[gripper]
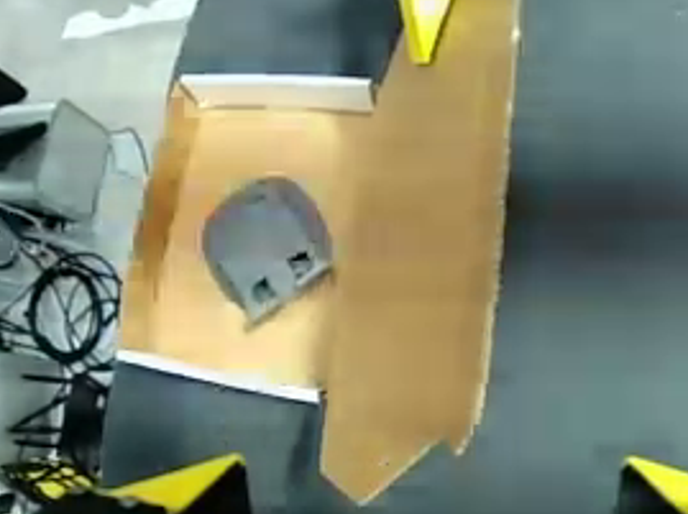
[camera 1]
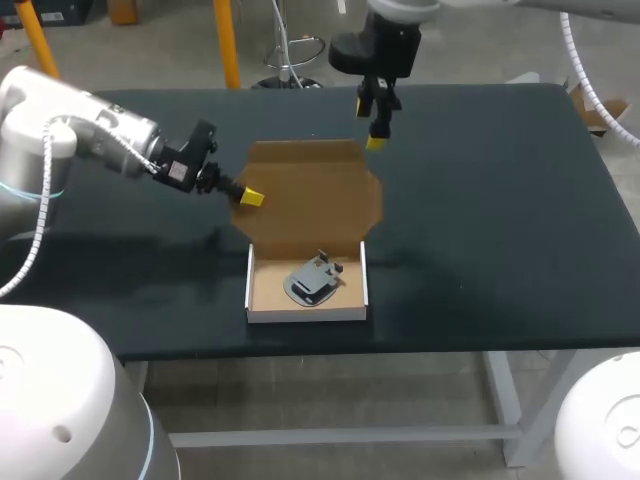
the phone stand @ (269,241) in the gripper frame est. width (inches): 3.3
